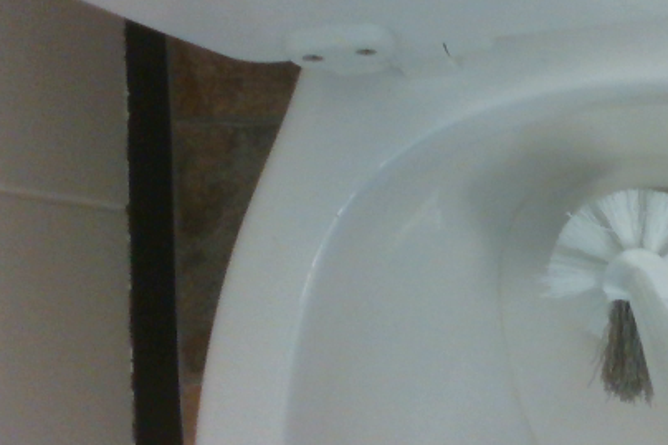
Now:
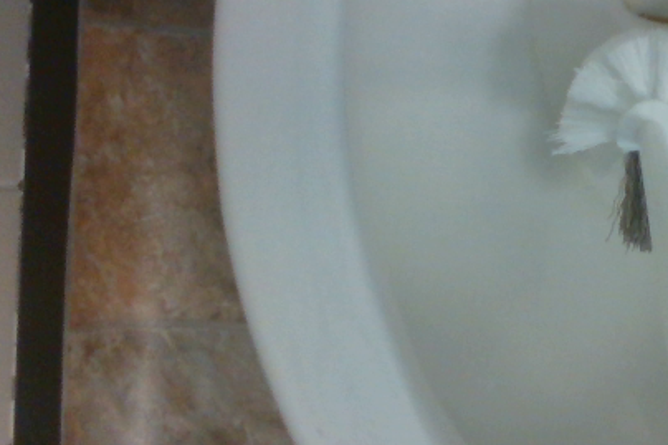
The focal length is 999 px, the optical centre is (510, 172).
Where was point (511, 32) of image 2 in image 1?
[492, 398]
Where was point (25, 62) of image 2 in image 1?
[133, 442]
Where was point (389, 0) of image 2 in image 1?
[359, 427]
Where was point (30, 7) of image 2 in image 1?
[134, 394]
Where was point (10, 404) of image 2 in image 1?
out of view
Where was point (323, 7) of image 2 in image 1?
out of view
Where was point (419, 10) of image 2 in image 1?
[393, 419]
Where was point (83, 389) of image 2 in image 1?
out of view
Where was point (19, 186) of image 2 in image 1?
out of view
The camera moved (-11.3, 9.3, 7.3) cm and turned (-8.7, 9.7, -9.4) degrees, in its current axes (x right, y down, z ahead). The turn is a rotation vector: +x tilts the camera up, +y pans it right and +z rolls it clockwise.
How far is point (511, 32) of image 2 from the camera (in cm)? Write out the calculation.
In image 1: (492, 398)
Lens distortion: small
With the camera's turn undone = (492, 398) rotated by (8.7, -9.7, 9.4) degrees = (299, 226)
Parallax in x = 299 − 511 = -212 px
Pixels from centre = 299 − 510 = -211 px
Depth = (focal length × move right − pixels from centre × move ahead) ÷ parallax = (999 × (-11.3) − (-211) × 7.3) ÷ (-212) = (-11288.7 − (-1540.3)) ÷ (-212) = -9748.4 ÷ (-212) = 46.0 cm
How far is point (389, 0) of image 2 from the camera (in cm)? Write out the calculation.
In image 1: (359, 427)
Lens distortion: small
With the camera's turn undone = (359, 427) rotated by (8.7, -9.7, 9.4) degrees = (158, 236)
Parallax in y = 236 − 0 = 236 px
Pixels from centre = 236 − 172 = 64 px
Depth = (focal length × move down − pixels from centre × move ahead) ÷ parallax = (999 × 9.3 − 64 × 7.3) ÷ 236 = (9290.7 − 467.2) ÷ 236 = 8823.5 ÷ 236 = 37.4 cm
